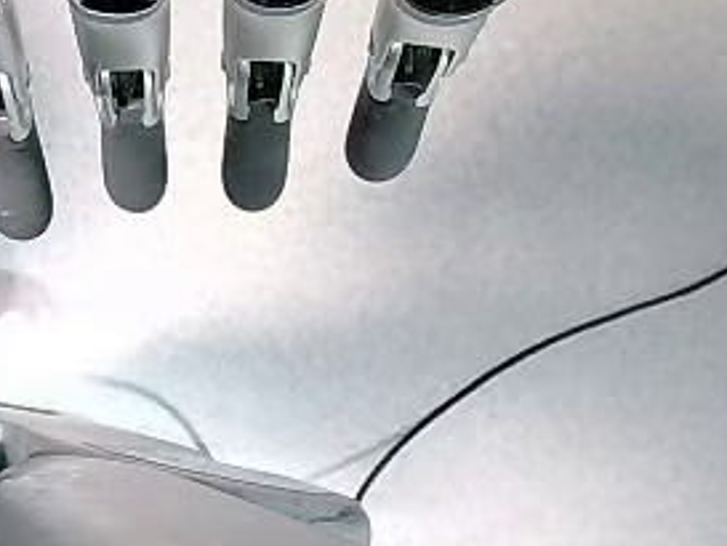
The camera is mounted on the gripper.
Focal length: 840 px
3D distance between the point at (528,81) and the point at (648,334): 237 mm
camera range to the point at (584,46): 817 mm
farther target (the point at (411,355), the point at (246,123)): the point at (411,355)
